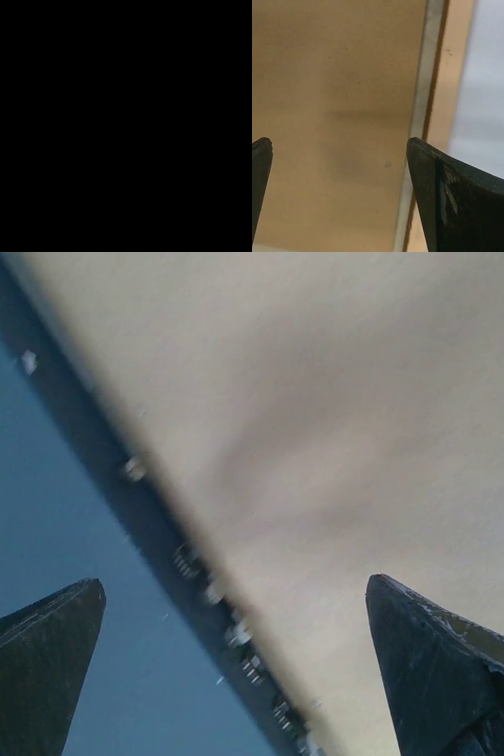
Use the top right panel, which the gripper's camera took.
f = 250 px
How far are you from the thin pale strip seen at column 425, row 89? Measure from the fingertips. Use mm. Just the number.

84

